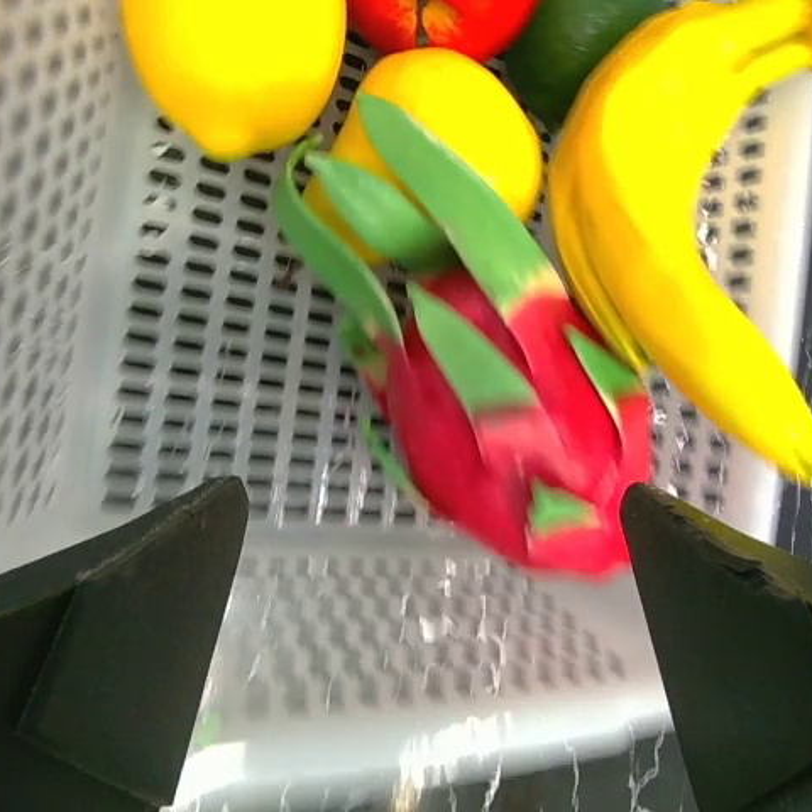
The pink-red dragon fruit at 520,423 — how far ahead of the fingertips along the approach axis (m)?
That'd be 0.044 m.
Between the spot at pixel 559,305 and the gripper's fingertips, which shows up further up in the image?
In the image, the spot at pixel 559,305 appears further up.
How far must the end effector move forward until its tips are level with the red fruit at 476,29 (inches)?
Something like 6.5 in.
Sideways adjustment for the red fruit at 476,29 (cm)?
Close to 1.2 cm right.
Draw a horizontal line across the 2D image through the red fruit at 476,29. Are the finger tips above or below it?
In the 2D image, the finger tips are below the red fruit at 476,29.
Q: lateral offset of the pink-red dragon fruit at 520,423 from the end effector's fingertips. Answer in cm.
About 2.5 cm right.
